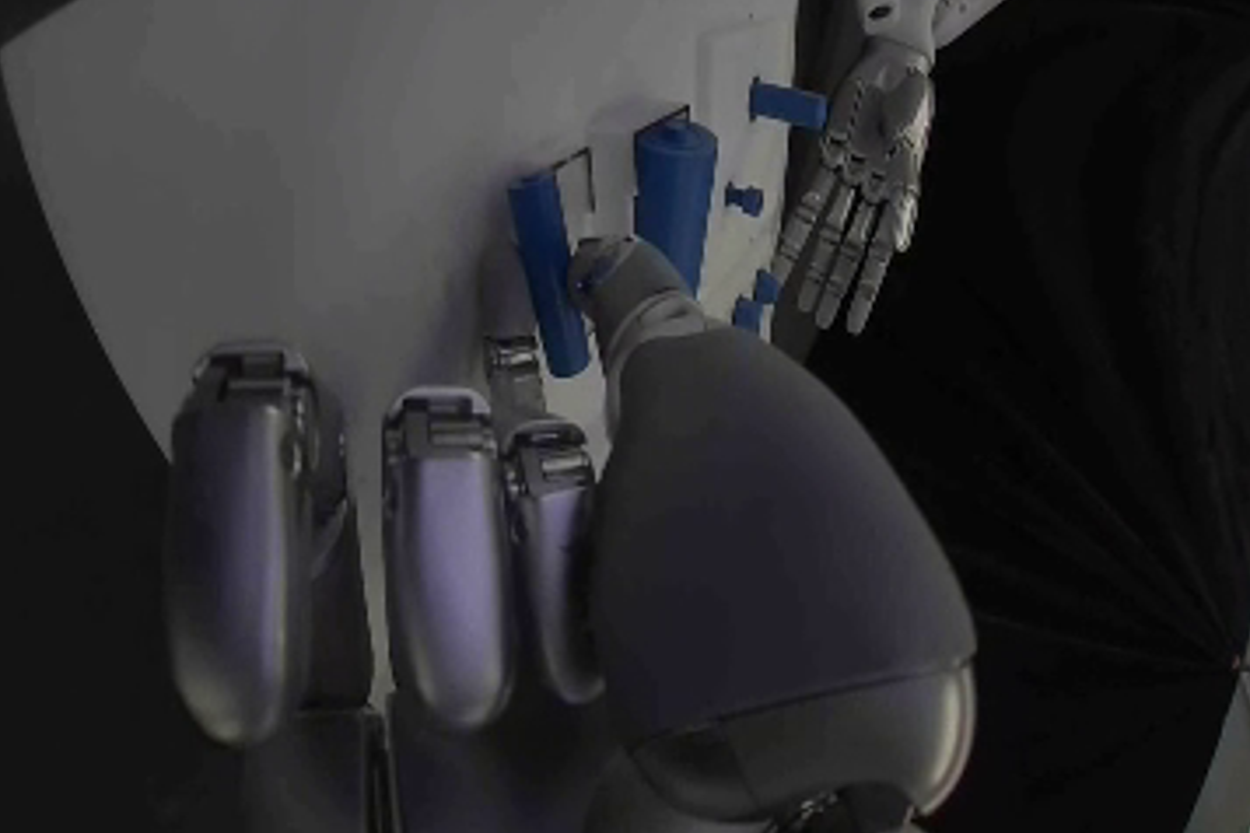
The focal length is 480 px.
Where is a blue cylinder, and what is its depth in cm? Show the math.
Pixel: (674, 162)
Opposite edges: (635, 206), (709, 206)
Span in the image = 709 - 635 = 74 px
Physical span ≈ 2.7 cm
Depth = focal length * physical span / span in the image = 480 * 2.7 / 74 = 17.5 cm
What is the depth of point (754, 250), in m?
0.35
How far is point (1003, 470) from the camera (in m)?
0.75
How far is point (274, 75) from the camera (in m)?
0.08
